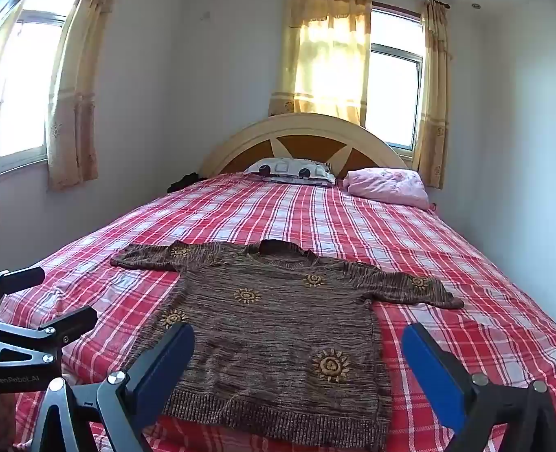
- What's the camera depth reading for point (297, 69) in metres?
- approximately 1.80 metres
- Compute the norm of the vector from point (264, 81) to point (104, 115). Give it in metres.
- approximately 1.33 metres
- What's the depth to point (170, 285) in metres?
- approximately 0.50 metres
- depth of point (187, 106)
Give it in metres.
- approximately 2.09 metres
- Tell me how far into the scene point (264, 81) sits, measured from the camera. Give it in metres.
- approximately 1.92 metres
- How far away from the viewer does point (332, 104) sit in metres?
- approximately 1.87 metres
